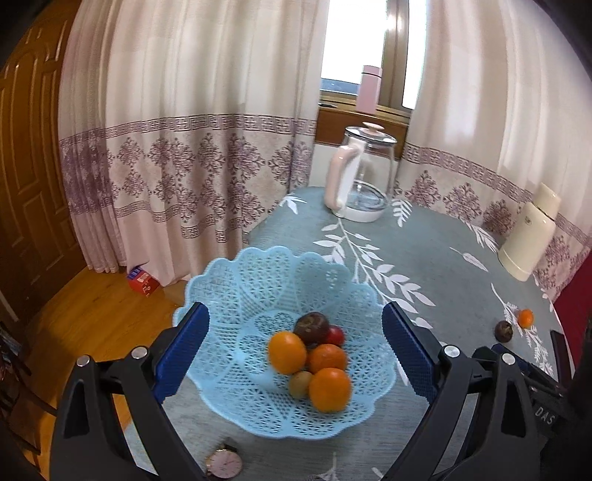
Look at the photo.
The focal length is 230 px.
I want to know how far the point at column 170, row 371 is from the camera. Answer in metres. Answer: 0.066
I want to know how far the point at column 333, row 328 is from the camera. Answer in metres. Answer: 0.235
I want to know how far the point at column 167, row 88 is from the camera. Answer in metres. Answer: 0.616
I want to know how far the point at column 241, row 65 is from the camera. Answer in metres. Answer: 0.506
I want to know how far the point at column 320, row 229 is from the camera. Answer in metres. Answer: 0.428
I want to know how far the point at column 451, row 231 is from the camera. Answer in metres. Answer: 0.487
